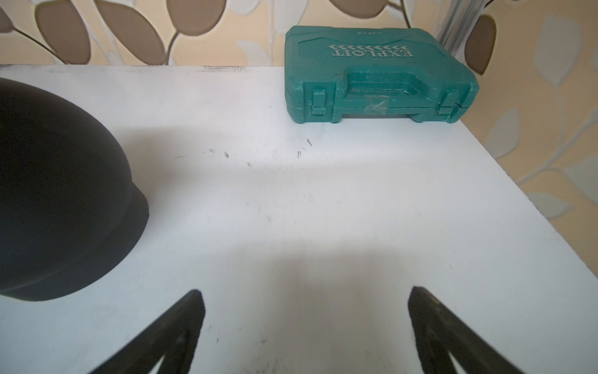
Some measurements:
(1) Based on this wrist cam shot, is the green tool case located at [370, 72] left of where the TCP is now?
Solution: nope
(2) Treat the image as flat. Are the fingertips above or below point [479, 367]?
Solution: above
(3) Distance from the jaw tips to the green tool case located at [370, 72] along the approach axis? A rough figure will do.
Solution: 0.24 meters
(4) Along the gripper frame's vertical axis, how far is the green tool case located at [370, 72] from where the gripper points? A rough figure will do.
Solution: 0.09 meters up
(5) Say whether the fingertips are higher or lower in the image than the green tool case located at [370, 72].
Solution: lower
